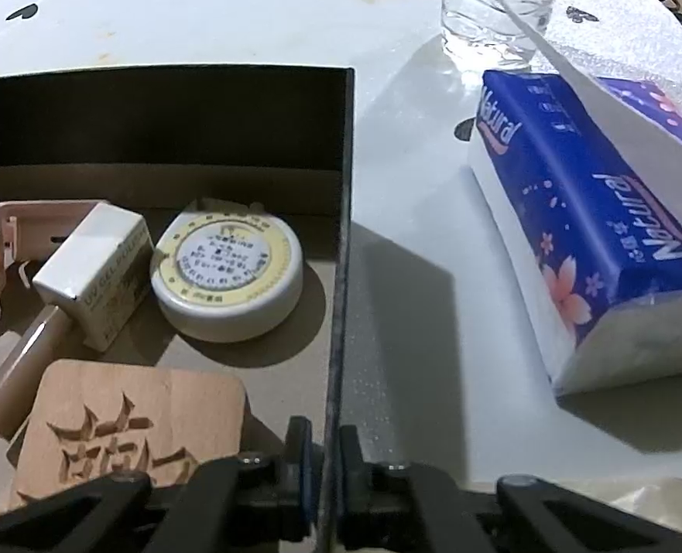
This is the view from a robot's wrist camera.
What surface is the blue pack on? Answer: A white tabletop
Estimate, in the real 3D scene, the distance from the white table at (x=197, y=15) to the black open box at (x=127, y=124). Answer: 186mm
How far does the round tape measure at (x=227, y=274) lie from the point of view of this shot? Answer: 183mm
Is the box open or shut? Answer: Open
Camera distance of the carved wooden coaster at (x=135, y=425)? Answer: 150mm
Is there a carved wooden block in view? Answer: Yes, there is a carved wooden block in the box.
